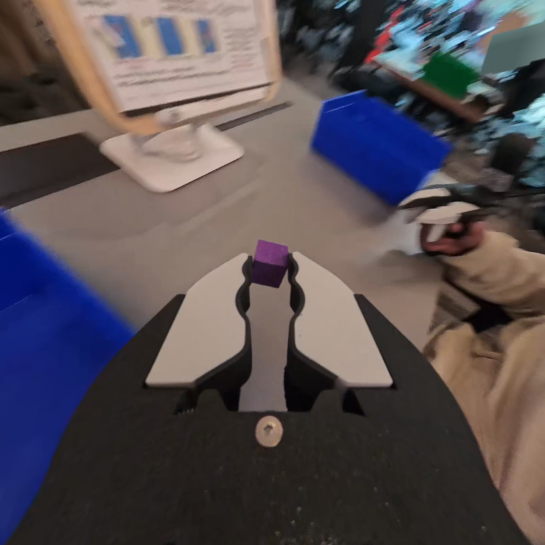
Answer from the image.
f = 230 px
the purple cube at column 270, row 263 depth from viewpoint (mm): 134
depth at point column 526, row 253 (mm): 417
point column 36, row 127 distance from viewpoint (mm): 396
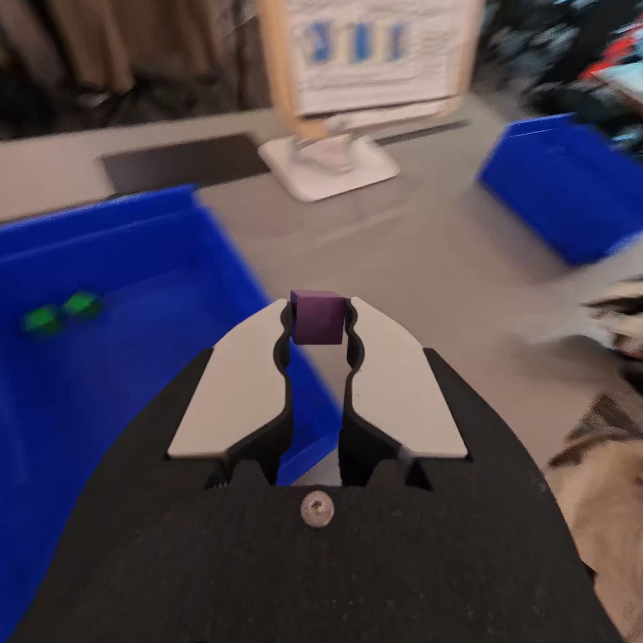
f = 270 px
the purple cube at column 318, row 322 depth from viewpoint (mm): 136
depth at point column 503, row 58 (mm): 3055
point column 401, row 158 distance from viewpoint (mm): 566
